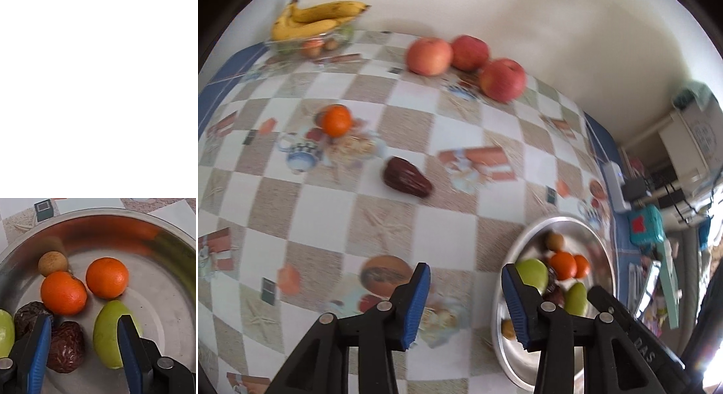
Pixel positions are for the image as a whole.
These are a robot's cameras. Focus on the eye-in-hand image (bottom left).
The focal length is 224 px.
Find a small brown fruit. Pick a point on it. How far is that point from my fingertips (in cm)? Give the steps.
Where the fingertips would meet: pixel (84, 325), depth ≈ 12.9 cm
Small brown fruit: pixel (52, 264), depth ≈ 20.1 cm
Ahead = object depth - fingertip depth = 20.1 - 12.9 = 7.2 cm
Right of the fingertips ≈ -2.8 cm
Down from the fingertips ≈ -3.7 cm
Distance = √(ahead² + right² + down²) = √(7.2² + (-2.8)² + (-3.7)²) = 8.6 cm
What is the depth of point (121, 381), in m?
0.174
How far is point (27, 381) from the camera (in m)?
0.070
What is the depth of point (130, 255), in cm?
20.7
